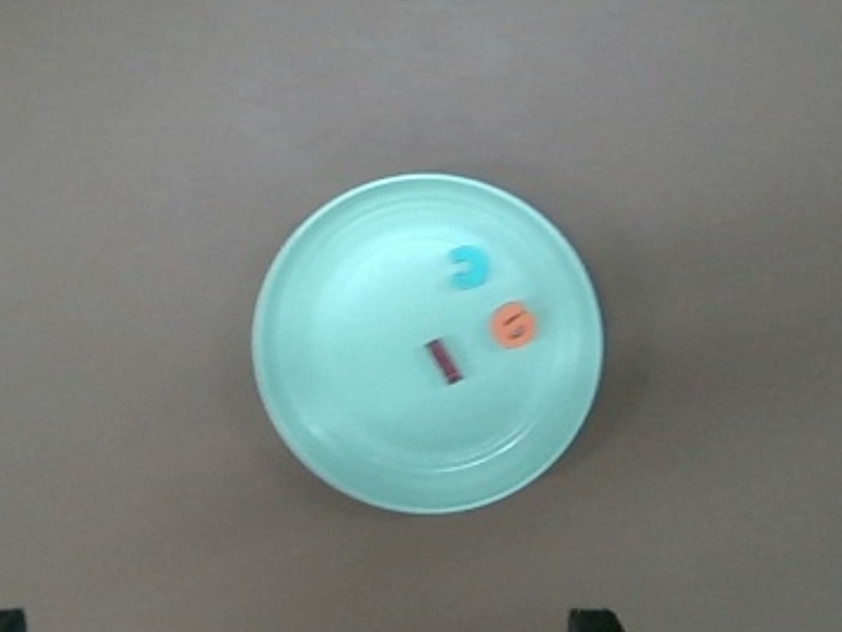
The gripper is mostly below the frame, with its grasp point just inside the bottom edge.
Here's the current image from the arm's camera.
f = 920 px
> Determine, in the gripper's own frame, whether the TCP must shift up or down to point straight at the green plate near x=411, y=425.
Down
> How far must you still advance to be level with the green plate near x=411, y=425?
~38.0 cm
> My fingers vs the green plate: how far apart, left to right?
Right: 4.1 cm
